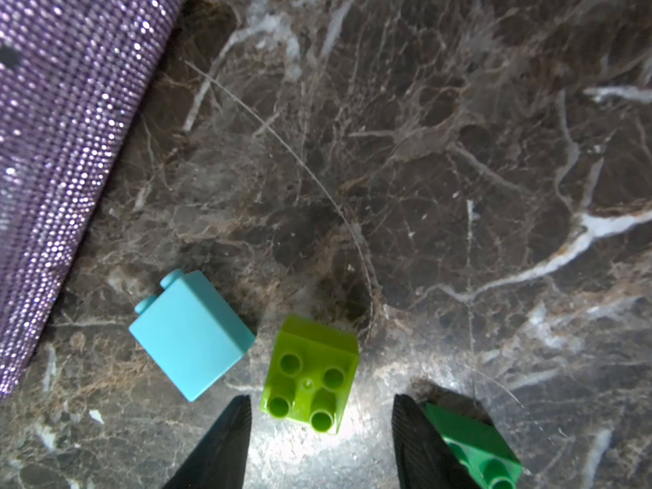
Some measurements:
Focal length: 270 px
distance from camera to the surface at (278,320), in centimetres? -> Approx. 12.1 centimetres
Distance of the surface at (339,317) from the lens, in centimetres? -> Approx. 12.0 centimetres
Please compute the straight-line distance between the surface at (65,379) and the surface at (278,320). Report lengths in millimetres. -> Approx. 112 millimetres
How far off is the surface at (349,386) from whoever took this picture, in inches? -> Approx. 4.0 inches
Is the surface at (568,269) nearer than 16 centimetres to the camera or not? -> Yes
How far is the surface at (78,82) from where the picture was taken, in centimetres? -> Approx. 8.1 centimetres
